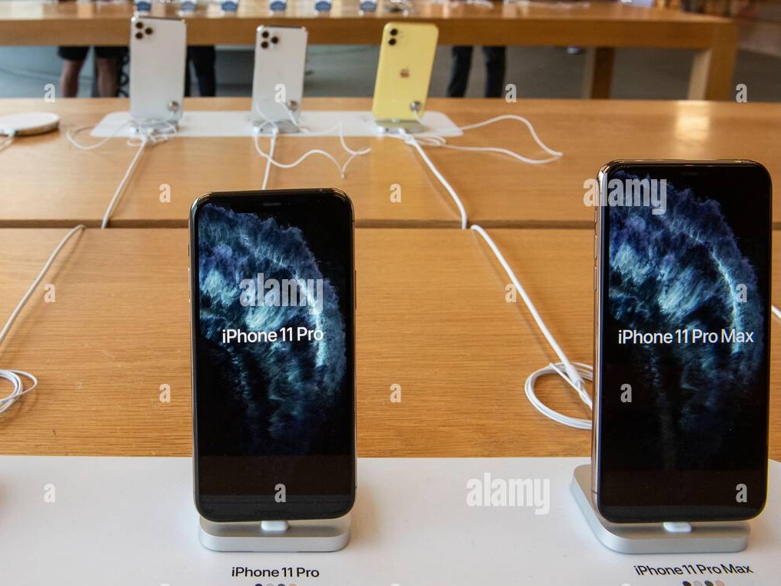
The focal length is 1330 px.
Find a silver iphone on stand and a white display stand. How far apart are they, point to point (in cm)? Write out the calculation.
Silver iphone on stand: at (157, 69), depth ≈ 196.5 cm
White display stand: at (250, 128), depth ≈ 198.5 cm
Gap in the image plane ≈ 16.0 cm
Depth gap = 198.5 - 196.5 = 2.0 cm
Straight-line distance = √(gap in the image plane² + depth gap²) = √(16.0² + 2.0²) = 16.1 cm
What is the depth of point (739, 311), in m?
1.00
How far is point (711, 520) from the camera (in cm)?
99.5
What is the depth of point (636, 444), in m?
1.00
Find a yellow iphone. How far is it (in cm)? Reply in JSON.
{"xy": [404, 71], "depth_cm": 198.4}
